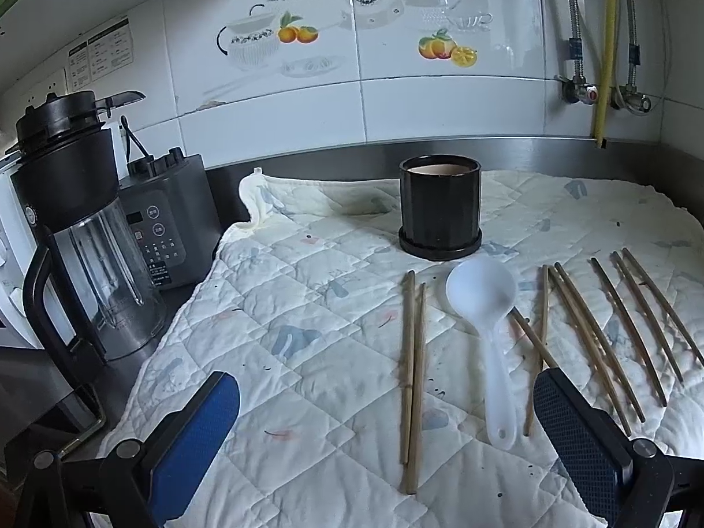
Edge to edge, the black round holder @ <440, 186> spans 0.099 metres.
Going straight from the white quilted cloth @ <298, 520> to the black round holder @ <440, 186> covers 0.358 metres.
Along the camera's viewing axis, the black round holder @ <440, 186> is 0.401 metres out.
